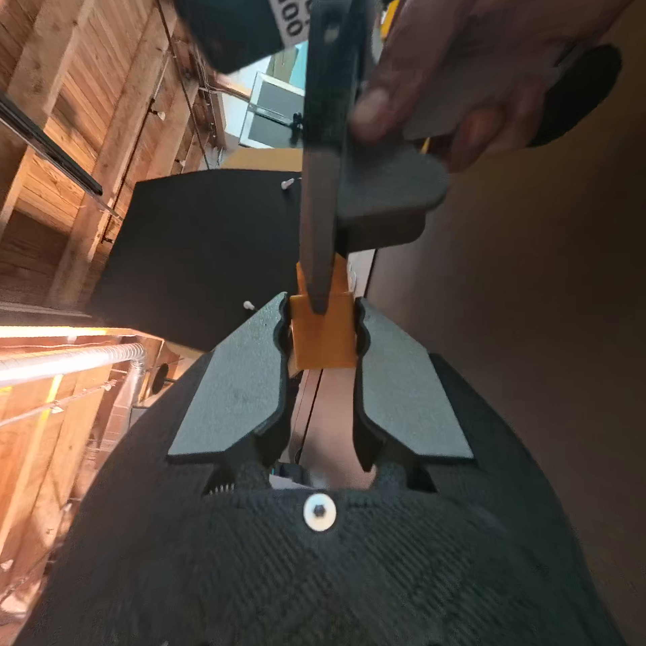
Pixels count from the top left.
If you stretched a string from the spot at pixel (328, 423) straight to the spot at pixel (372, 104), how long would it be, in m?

0.386 m

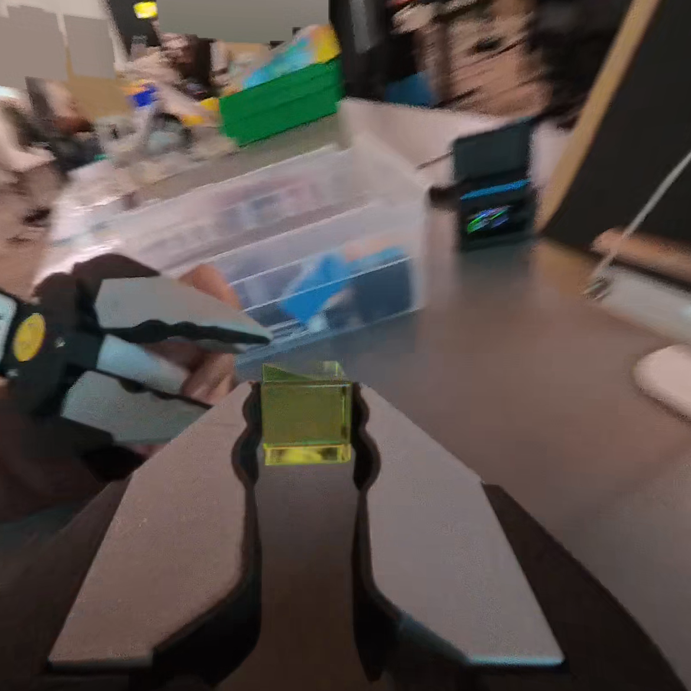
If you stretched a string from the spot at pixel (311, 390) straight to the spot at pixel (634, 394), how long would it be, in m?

0.256 m

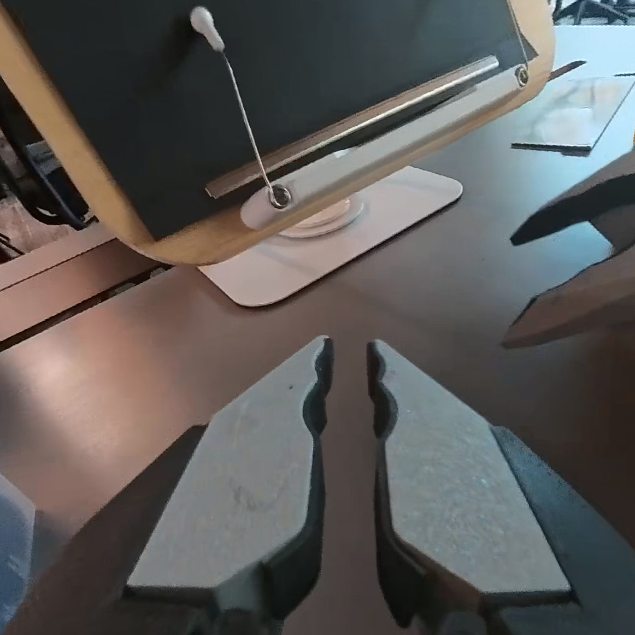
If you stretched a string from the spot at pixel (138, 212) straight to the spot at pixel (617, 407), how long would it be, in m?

0.247 m

